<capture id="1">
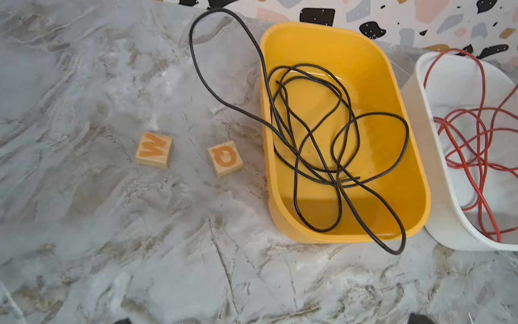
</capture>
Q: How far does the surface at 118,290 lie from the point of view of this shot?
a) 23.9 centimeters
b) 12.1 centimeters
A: a
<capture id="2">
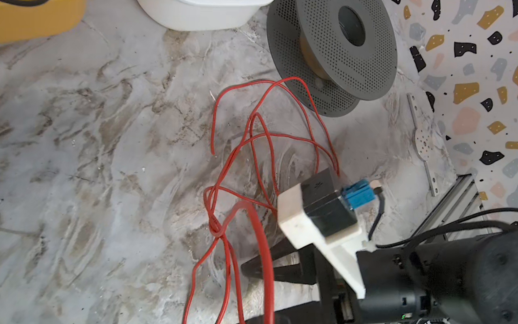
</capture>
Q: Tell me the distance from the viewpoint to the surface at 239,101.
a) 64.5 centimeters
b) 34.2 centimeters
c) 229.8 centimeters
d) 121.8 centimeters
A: b
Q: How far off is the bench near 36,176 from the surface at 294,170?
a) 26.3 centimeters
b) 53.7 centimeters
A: a
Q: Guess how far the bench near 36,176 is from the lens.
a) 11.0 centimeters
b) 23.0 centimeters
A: b
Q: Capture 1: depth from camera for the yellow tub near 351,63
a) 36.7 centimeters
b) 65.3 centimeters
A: a
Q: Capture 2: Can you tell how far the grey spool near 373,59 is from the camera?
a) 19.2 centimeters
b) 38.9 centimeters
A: b
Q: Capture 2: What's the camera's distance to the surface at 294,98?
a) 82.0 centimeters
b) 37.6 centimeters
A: b
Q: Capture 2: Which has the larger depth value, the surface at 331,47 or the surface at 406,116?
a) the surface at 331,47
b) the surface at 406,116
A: b
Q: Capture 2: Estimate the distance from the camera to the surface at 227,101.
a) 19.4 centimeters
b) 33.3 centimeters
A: b
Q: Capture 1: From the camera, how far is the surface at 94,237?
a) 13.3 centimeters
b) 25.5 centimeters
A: b
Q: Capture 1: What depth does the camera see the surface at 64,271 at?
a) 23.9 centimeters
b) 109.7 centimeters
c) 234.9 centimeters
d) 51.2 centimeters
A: a
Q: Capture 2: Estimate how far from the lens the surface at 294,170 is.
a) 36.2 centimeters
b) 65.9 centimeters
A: a
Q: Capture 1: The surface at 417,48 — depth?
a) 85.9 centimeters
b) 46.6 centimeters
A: b
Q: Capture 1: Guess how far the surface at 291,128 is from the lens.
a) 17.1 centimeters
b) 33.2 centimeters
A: b
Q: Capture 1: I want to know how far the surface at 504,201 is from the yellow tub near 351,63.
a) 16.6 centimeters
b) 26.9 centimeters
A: b
